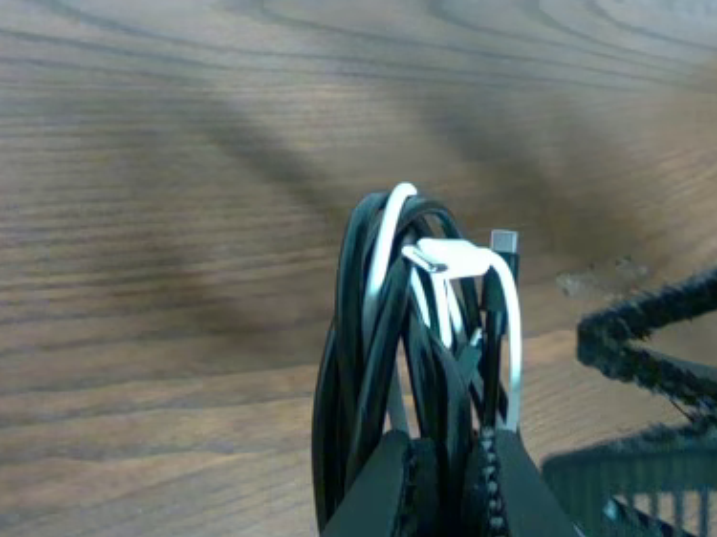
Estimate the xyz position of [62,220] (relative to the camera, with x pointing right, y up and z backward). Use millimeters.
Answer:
(-125, 21, -287)

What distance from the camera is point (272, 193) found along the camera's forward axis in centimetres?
32.7

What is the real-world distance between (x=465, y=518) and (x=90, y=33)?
12.58 inches

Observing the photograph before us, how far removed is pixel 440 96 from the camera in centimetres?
39.5

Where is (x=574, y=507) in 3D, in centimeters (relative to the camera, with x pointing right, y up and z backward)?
(4.5, -5.0, -12.7)

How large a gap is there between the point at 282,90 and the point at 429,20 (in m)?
0.133

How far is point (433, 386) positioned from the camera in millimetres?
99

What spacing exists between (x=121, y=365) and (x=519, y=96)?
0.304 metres

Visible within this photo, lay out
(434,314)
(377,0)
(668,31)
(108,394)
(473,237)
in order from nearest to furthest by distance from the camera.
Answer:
1. (434,314)
2. (108,394)
3. (473,237)
4. (377,0)
5. (668,31)

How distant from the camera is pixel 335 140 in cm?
35.4

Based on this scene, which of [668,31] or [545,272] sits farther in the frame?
[668,31]

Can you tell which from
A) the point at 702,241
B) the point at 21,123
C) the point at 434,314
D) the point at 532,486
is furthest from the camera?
the point at 702,241

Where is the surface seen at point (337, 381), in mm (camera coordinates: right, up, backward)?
(-3, -19, -110)

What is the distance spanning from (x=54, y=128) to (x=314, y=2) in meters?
0.172

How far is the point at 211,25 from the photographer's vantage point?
1.156 feet

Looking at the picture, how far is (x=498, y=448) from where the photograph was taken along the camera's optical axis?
84mm

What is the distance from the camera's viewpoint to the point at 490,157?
39.2 cm

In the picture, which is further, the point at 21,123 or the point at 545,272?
the point at 545,272

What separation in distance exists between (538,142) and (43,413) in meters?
0.321

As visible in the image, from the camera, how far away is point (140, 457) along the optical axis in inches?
10.33

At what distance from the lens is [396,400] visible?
104 millimetres

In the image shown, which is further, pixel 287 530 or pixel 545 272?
pixel 545 272
